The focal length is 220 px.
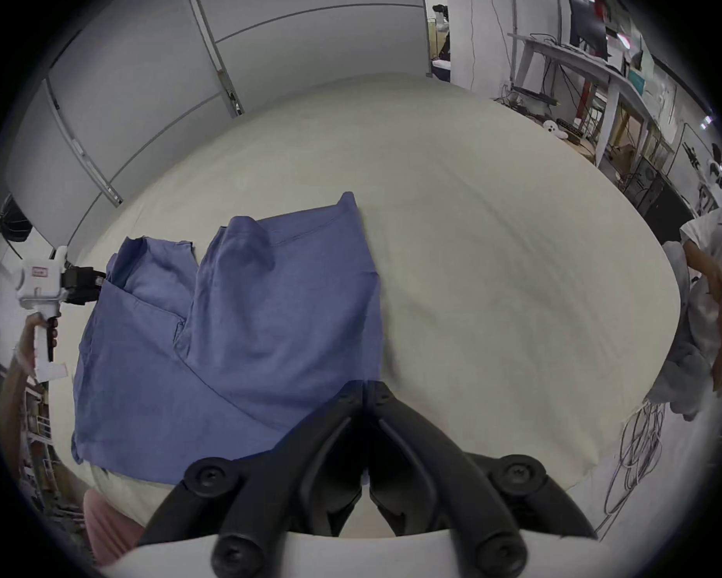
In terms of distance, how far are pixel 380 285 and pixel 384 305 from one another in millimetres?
15

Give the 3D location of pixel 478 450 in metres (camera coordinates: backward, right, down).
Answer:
(-0.102, 0.074, 0.102)

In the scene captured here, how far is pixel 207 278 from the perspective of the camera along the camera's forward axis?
0.588 feet

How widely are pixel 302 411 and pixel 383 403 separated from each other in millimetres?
75

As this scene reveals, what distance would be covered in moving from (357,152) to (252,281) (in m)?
0.215

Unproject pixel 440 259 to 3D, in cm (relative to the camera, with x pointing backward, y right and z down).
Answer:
(-16.9, 6.4, -2.4)

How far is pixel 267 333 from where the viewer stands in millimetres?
152

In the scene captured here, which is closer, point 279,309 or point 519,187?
point 279,309

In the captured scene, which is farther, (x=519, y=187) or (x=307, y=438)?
(x=519, y=187)

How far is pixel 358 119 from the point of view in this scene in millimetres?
327

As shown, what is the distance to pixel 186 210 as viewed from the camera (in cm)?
28.2

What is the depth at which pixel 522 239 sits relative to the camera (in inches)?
6.56

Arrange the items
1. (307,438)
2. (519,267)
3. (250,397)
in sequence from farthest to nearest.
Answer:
(519,267), (250,397), (307,438)

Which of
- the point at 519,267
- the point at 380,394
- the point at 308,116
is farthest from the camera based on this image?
the point at 308,116

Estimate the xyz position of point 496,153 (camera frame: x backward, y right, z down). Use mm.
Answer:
(-235, 190, -191)

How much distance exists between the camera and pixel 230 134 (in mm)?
455

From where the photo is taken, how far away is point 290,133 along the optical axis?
0.340 meters

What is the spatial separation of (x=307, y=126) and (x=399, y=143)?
0.210 meters

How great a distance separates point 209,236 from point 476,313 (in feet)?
0.975

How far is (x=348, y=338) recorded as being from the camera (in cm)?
14.3

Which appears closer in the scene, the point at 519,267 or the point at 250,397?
the point at 250,397

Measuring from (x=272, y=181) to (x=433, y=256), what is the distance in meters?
0.230

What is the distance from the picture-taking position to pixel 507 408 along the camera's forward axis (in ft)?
0.362
